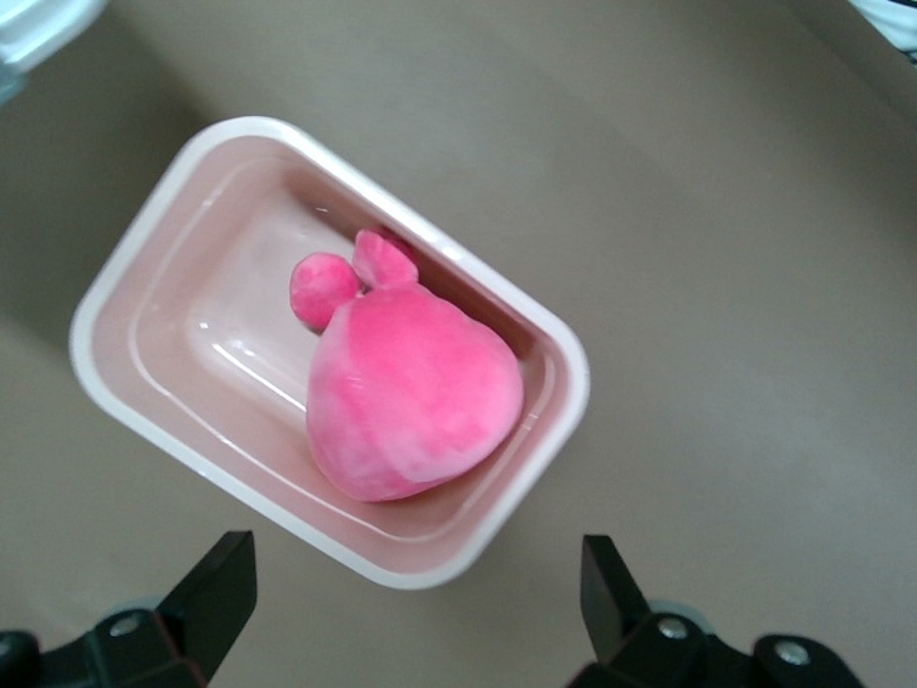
- the toy near (380, 409) left or right of hand: Left.
- the toy near (380, 409) axial distance ahead of gripper: 20.8 cm.
